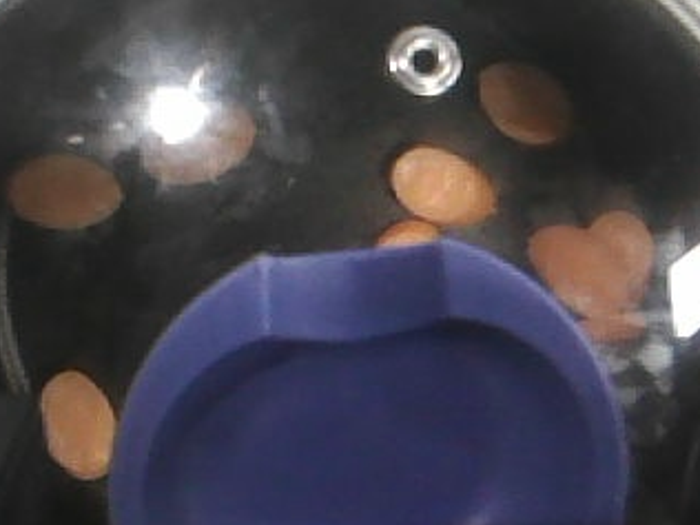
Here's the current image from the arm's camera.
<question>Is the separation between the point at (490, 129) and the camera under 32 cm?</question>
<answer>yep</answer>
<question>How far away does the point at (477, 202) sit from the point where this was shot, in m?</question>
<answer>about 0.254 m</answer>
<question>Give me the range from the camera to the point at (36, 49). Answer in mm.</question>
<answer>about 179 mm</answer>
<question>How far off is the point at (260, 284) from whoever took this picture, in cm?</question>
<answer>about 12.6 cm</answer>
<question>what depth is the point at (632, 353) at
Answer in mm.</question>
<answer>about 249 mm</answer>
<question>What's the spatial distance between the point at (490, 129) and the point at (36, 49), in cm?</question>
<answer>about 11.2 cm</answer>
